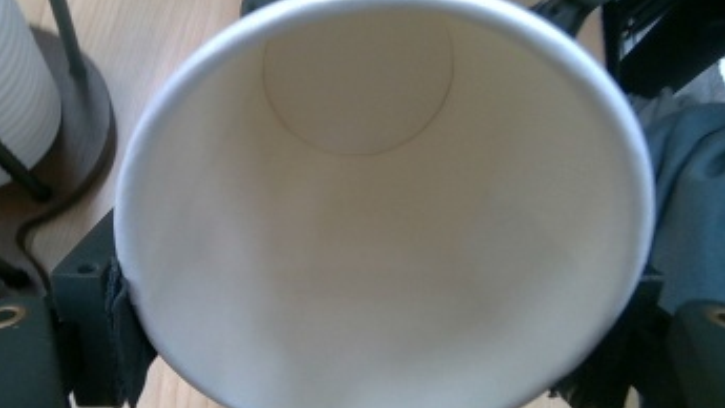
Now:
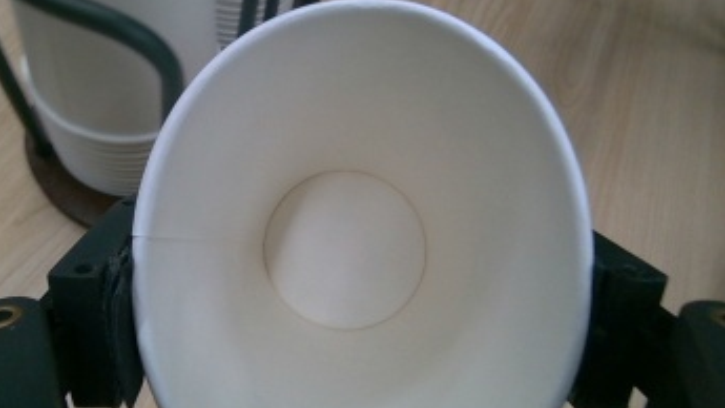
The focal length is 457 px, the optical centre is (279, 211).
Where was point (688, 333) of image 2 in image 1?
on the gripper
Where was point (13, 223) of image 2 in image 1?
out of view
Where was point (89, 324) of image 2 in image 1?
on the gripper
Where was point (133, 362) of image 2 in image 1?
on the gripper
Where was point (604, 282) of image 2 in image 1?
on the gripper
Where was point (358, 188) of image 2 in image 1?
out of view
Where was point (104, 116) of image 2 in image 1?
out of view
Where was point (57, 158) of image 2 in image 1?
out of view
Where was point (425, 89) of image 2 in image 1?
out of view
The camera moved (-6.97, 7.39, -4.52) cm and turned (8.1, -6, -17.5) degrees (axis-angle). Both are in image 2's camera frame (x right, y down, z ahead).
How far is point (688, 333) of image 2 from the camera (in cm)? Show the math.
Same point in image 1: it moves with the camera, so can't triangulate
Depth by eye ≈ 6.0 cm
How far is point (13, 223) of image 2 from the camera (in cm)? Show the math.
Same point in image 1: out of view, so can't triangulate
Depth by eye ≈ 20.5 cm
